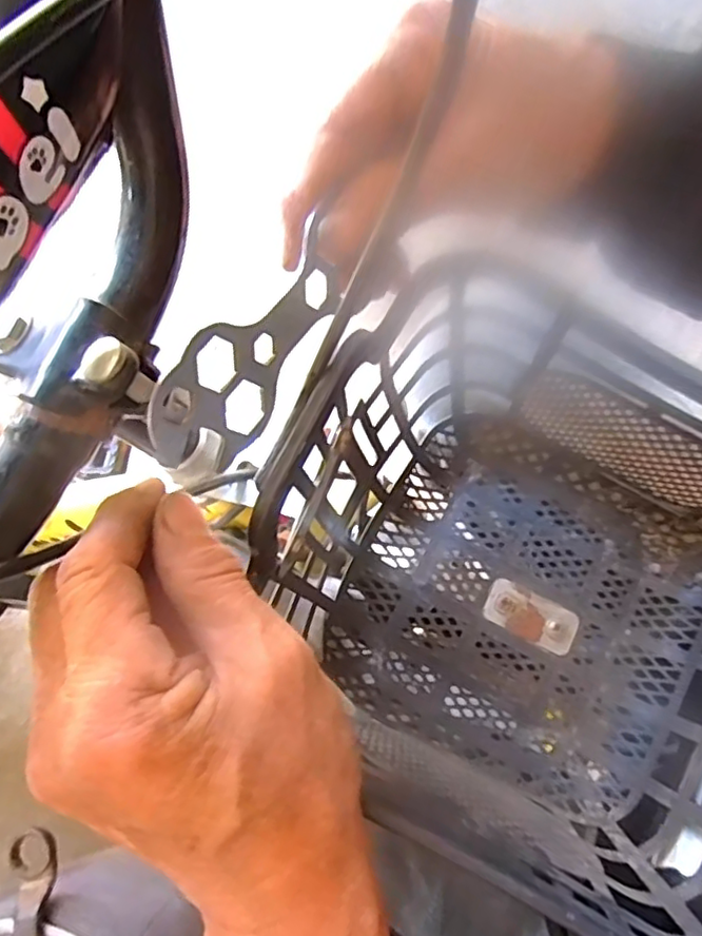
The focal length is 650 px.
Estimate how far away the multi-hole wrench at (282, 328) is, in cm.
20.7
